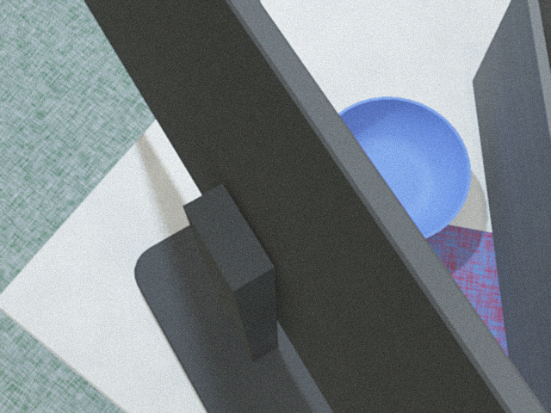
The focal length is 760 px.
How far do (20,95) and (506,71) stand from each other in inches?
43.50

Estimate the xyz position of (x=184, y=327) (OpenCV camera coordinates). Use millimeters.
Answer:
(-79, 105, 659)

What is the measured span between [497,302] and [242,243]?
352 millimetres

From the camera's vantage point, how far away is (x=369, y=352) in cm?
28.4

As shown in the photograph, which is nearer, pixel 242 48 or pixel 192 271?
pixel 242 48

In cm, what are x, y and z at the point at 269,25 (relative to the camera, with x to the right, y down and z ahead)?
(-0.2, -4.9, 20.4)

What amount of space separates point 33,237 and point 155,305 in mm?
800

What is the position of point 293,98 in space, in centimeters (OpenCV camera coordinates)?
(0.5, -2.8, 19.8)

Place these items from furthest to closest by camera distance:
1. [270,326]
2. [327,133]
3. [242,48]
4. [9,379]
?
[9,379]
[270,326]
[242,48]
[327,133]

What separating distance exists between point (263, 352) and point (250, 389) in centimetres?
3.6

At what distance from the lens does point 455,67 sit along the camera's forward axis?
0.754m

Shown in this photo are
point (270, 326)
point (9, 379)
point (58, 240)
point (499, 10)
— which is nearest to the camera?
point (270, 326)

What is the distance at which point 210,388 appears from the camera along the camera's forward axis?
25.24 inches

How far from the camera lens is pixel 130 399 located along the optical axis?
651 millimetres

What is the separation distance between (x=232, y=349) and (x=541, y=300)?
25.6 cm

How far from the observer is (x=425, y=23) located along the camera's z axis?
0.771 metres

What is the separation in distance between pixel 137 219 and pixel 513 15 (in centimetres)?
37.3

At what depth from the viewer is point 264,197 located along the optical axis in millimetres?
319

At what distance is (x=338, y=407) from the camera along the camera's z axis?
480 mm

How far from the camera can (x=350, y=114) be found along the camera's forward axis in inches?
27.58

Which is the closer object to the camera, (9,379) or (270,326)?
(270,326)

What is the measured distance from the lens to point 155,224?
0.703 metres

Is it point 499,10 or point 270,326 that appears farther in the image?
point 499,10
